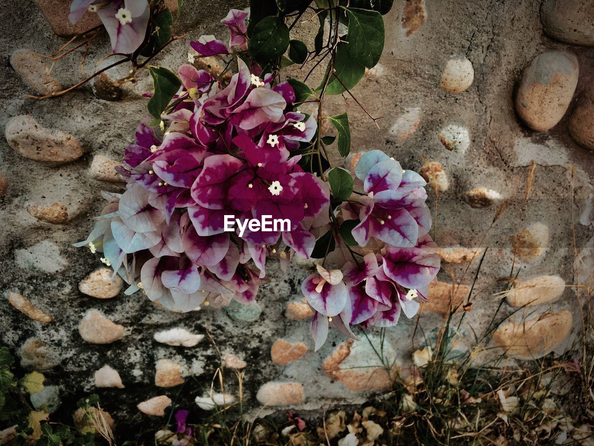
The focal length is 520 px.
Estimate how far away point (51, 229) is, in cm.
81.2
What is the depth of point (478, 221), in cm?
85.4
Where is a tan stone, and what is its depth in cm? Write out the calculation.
Pixel: (546, 89)
Edges: (530, 127), (564, 51)
Apparent size = √((564 − 530)² + (127 − 51)²) = 83 px
True size ≈ 12.0 cm
Depth = focal length × true size / apparent size = 520 × 12.0 / 83 = 75.2 cm
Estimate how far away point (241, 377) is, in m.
0.944
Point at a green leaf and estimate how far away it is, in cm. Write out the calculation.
Pixel: (365, 36)
Edges: (362, 9), (369, 68)
Apparent size = √((369 − 362)² + (68 − 9)²) = 59 px
True size ≈ 6.3 cm
Depth = focal length × true size / apparent size = 520 × 6.3 / 59 = 55.5 cm
